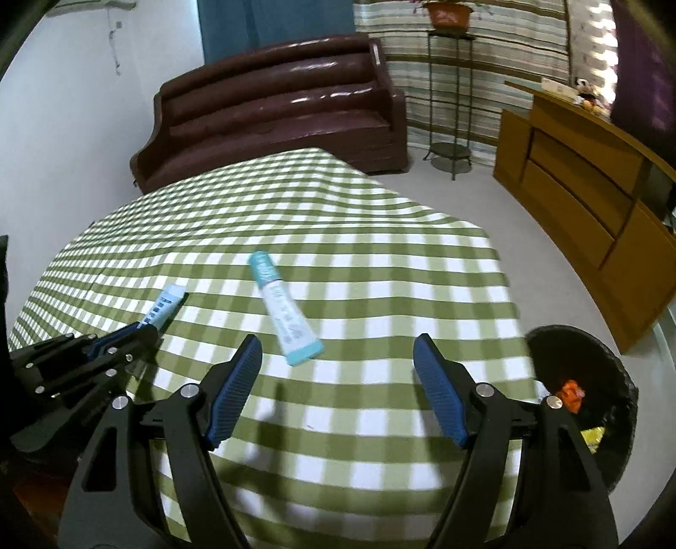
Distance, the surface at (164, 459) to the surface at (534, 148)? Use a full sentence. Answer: The actual distance between the surface at (164, 459) and the surface at (534, 148) is close to 62.7 in.
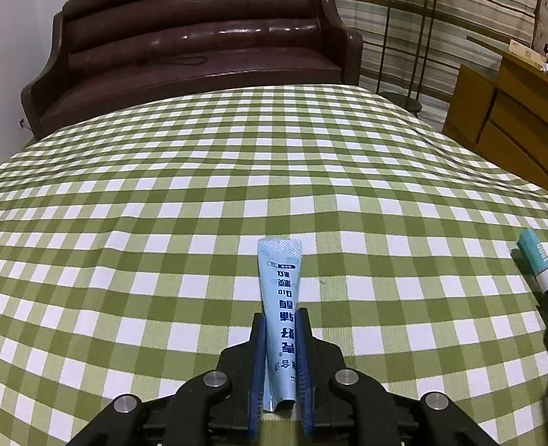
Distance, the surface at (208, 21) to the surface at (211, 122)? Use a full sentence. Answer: The actual distance between the surface at (208, 21) and the surface at (211, 122) is close to 68.2 in.
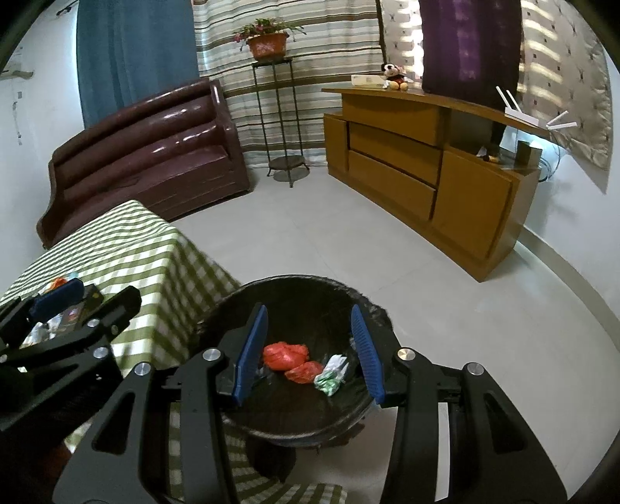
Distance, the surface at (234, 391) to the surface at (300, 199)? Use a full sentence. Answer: The actual distance between the surface at (234, 391) and the surface at (300, 199) is close to 61.1 in.
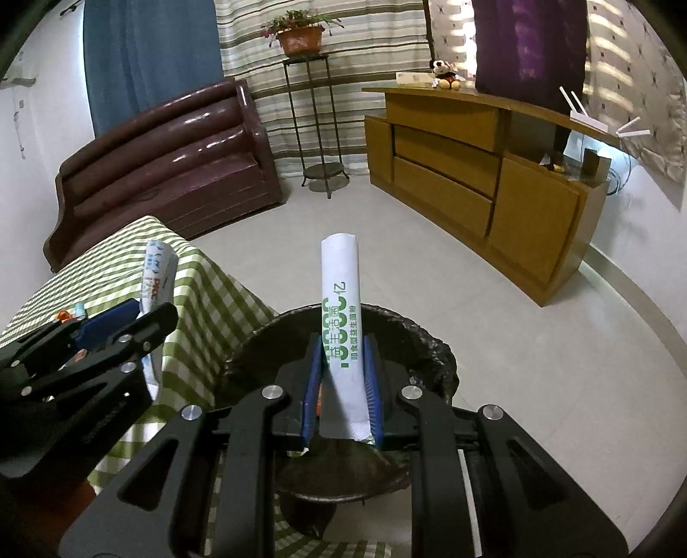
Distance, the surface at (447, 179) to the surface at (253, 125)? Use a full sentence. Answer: The actual distance between the surface at (447, 179) and the surface at (253, 125) is close to 50.0 in.
